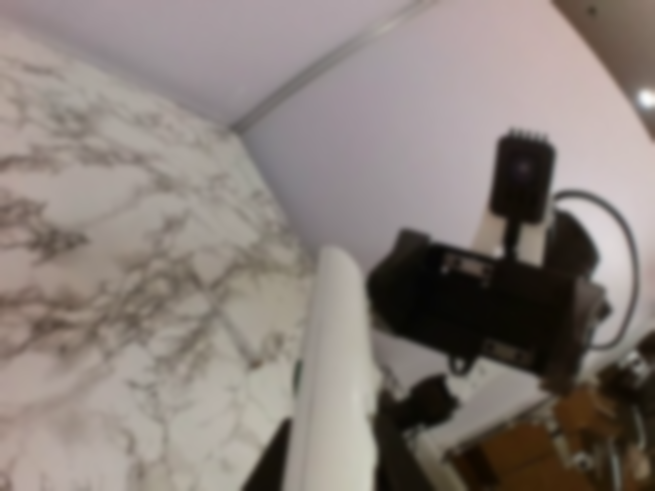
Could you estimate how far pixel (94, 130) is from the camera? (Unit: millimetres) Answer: 337
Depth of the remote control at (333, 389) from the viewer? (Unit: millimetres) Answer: 75
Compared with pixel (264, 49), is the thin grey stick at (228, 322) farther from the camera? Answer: No
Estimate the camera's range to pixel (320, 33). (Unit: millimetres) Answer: 699
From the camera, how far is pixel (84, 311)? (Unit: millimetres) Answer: 225
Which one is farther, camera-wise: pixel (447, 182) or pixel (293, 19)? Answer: pixel (447, 182)
